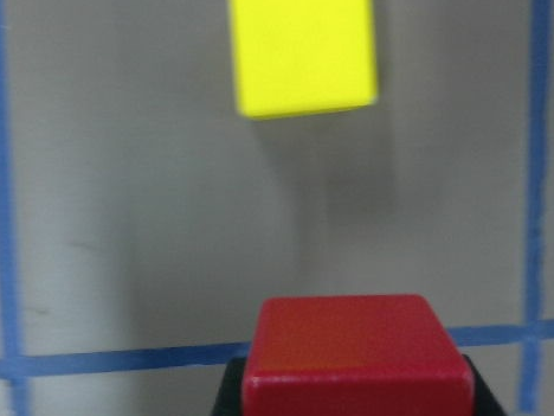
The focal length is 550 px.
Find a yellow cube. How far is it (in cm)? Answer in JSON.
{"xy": [302, 25], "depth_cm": 20.0}
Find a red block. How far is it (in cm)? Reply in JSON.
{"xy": [360, 384], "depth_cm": 11.4}
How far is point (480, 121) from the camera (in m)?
0.224
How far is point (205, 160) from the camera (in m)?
0.218
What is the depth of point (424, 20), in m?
0.219
